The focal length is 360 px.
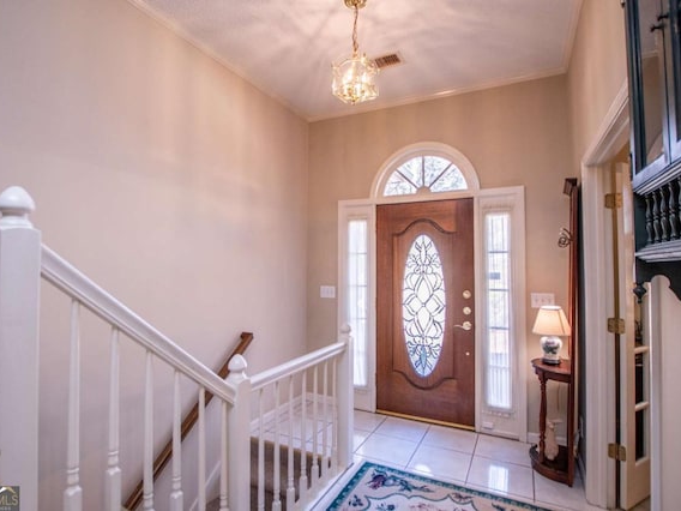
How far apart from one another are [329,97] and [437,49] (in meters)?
1.18

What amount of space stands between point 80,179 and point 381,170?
262cm

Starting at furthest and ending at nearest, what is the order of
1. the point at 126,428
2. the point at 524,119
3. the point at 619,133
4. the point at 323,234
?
the point at 323,234 → the point at 524,119 → the point at 126,428 → the point at 619,133

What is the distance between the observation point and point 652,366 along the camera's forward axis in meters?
1.32

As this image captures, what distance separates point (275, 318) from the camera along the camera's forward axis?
357cm

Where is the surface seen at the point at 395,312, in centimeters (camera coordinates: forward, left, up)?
(365, -54, -57)

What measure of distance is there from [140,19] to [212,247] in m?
1.60

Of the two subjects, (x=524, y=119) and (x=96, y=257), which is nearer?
(x=96, y=257)

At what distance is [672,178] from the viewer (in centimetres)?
87

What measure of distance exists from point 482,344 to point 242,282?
7.30 ft

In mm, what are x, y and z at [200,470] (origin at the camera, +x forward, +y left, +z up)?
(1498, 589, -904)

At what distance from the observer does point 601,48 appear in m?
1.90

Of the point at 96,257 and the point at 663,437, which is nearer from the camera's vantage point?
the point at 663,437

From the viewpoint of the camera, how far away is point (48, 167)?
5.99 feet

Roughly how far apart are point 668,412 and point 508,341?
6.70ft

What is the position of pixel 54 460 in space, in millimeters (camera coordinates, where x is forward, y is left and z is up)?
(1790, 1458, -1041)

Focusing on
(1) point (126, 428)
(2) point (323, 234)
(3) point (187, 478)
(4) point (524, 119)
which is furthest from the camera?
(2) point (323, 234)

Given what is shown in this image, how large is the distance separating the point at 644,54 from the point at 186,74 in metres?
2.66

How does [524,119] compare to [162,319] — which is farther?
[524,119]

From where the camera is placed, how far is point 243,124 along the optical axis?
126 inches

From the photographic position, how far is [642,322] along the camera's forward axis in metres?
2.42

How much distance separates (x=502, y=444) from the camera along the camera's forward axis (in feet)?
10.1

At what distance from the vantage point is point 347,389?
2.62 m
